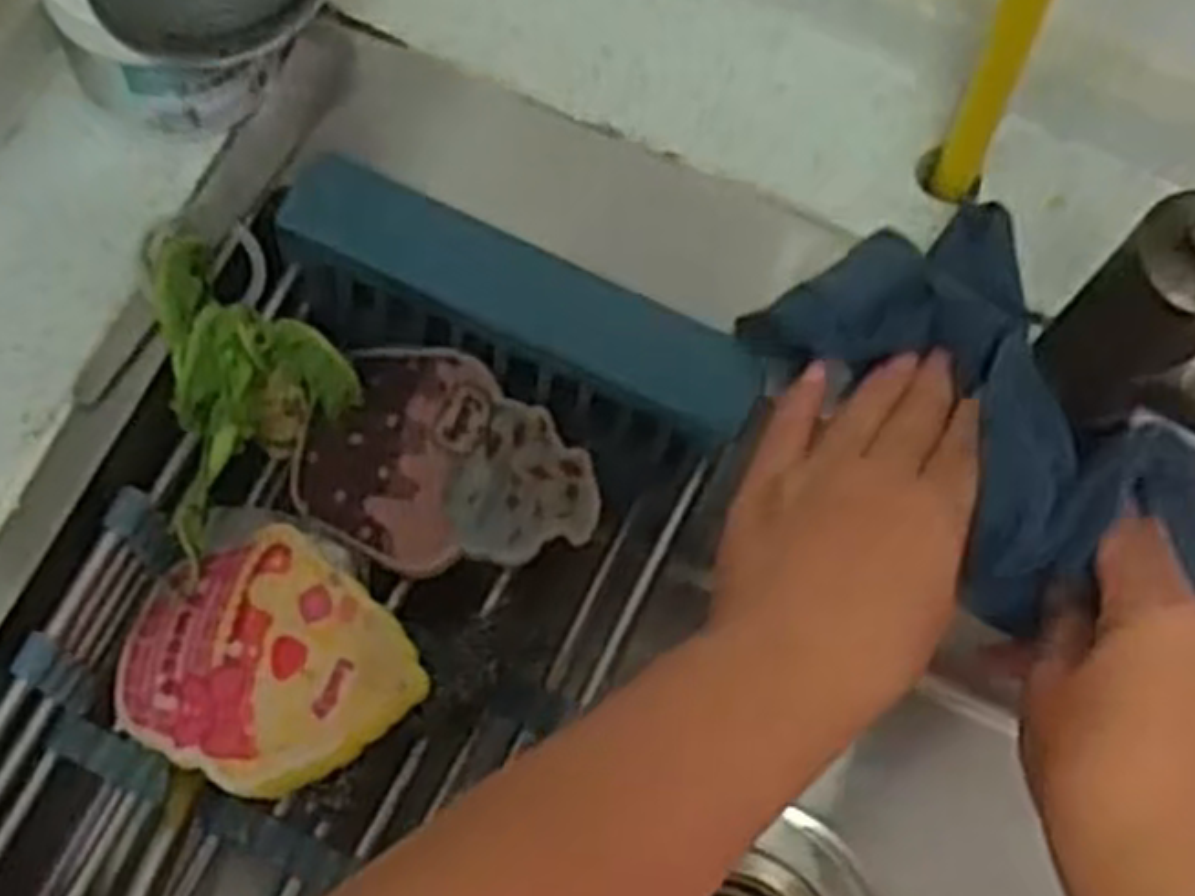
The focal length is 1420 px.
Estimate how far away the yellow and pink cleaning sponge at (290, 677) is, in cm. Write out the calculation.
Edge pixels: (121, 731), (340, 550)
True size ≈ 10.4 cm
Size in the image = √((340 - 121)² + (731 - 550)²) = 284 px
Depth = focal length × true size / size in the image = 1420 × 10.4 / 284 = 52.0 cm
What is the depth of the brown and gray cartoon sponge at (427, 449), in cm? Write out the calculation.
Edge pixels: (291, 486), (600, 488)
True size ≈ 12.4 cm
Size in the image = √((600 - 291)² + (488 - 486)²) = 309 px
Depth = focal length × true size / size in the image = 1420 × 12.4 / 309 = 57.0 cm
